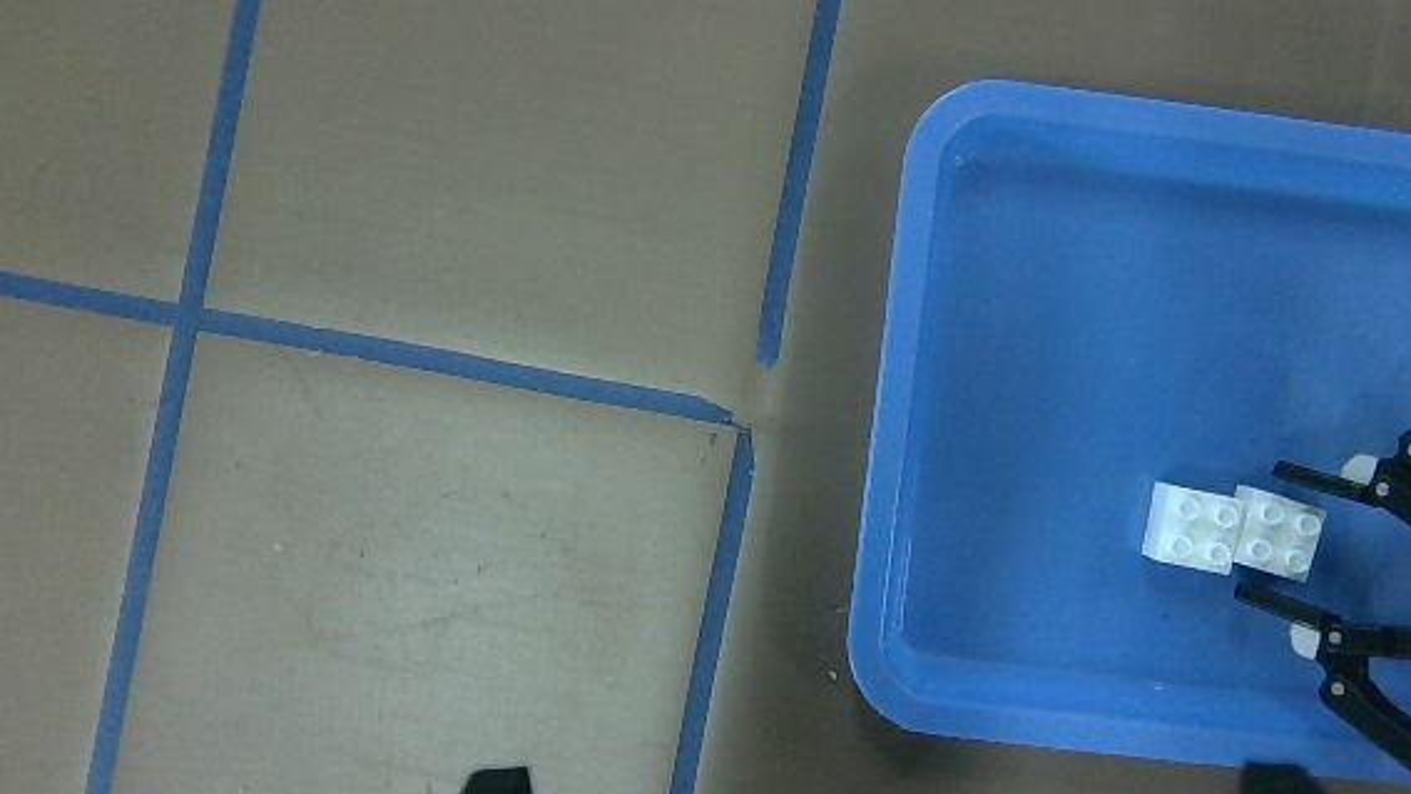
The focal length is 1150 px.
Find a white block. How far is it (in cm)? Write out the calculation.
Pixel: (1190, 531)
Endpoints: (1147, 519), (1238, 537)
Size in the image = √((1238 - 1147)² + (537 - 519)²) = 93 px
True size ≈ 3.7 cm
Distance from the camera = focal length × true size / size in the image = 1150 × 3.7 / 93 = 45.8 cm
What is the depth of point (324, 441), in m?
0.484
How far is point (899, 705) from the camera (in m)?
0.461
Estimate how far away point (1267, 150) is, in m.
0.468
